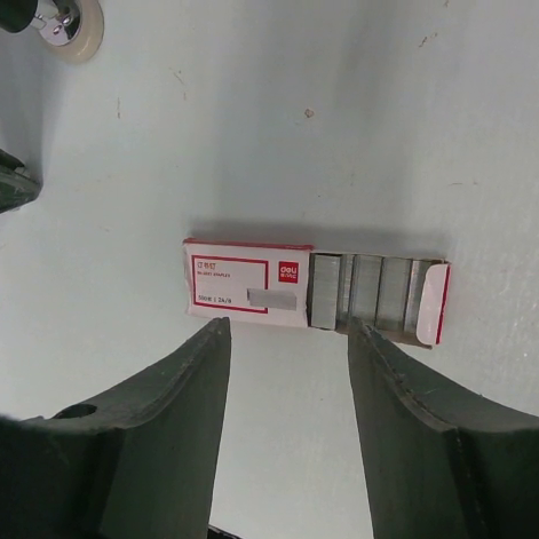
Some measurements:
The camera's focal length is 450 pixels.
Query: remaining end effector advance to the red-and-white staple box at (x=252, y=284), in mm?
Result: 53 mm
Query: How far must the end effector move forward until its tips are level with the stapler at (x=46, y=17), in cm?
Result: 15.2 cm
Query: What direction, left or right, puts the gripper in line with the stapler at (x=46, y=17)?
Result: left
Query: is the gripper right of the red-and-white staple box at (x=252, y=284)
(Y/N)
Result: Y
